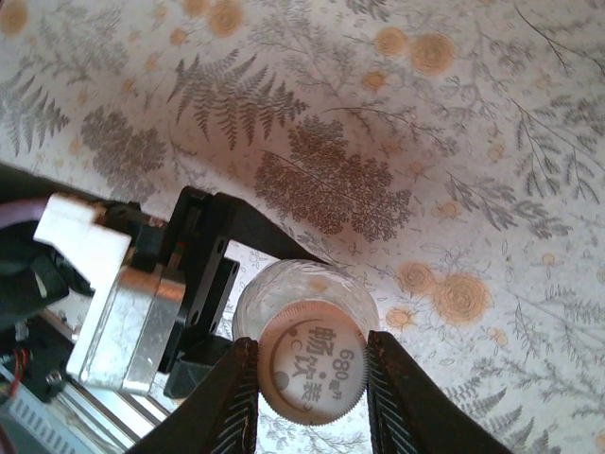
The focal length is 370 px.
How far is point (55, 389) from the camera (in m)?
0.406
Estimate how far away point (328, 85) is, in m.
0.354
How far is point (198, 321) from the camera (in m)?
0.205
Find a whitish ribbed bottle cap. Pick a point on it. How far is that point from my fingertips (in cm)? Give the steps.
Where the fingertips would meet: at (311, 353), depth ≈ 9.6 cm
Whitish ribbed bottle cap: at (312, 345), depth ≈ 9.4 cm
Ahead = object depth - fingertip depth = 9.4 - 9.6 = -0.2 cm
Right of the fingertips ≈ 0.0 cm
Down from the fingertips ≈ -0.3 cm
Straight-line distance = √(ahead² + right² + down²) = √((-0.2)² + 0.0² + (-0.3)²) = 0.4 cm
